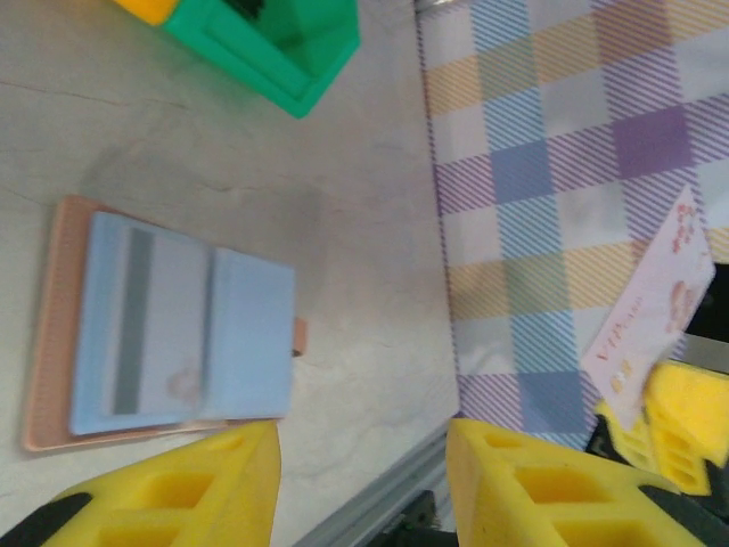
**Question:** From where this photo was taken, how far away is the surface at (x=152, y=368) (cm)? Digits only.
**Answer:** 21.1

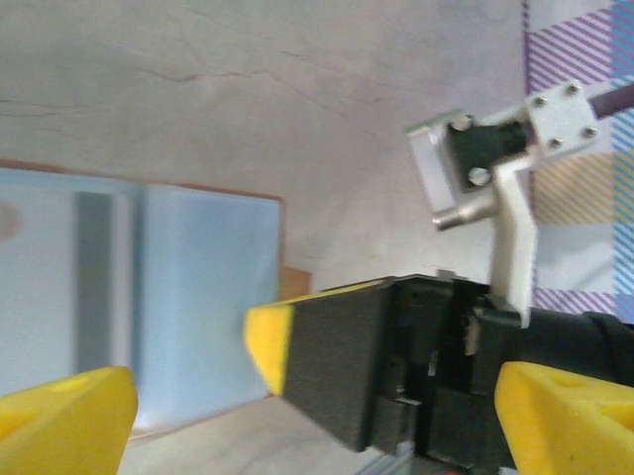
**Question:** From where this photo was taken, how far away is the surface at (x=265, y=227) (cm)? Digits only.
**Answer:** 19.9

